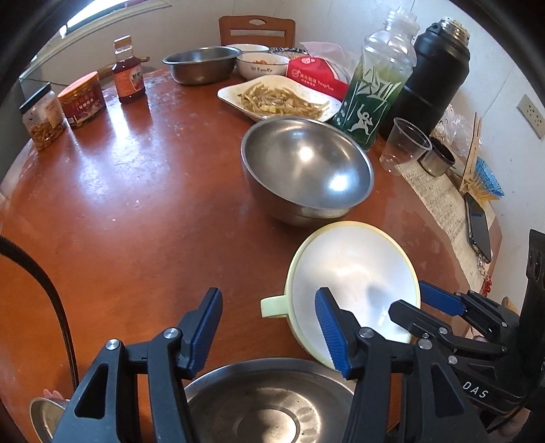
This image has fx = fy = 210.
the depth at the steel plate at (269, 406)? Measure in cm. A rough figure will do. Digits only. 12
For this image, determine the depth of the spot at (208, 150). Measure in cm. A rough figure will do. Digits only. 23
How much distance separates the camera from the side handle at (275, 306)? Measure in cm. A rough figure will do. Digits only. 13
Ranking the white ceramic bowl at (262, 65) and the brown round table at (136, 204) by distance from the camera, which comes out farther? white ceramic bowl
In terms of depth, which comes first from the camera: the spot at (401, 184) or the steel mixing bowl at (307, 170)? steel mixing bowl at (307, 170)
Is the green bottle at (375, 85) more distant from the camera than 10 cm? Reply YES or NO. YES.
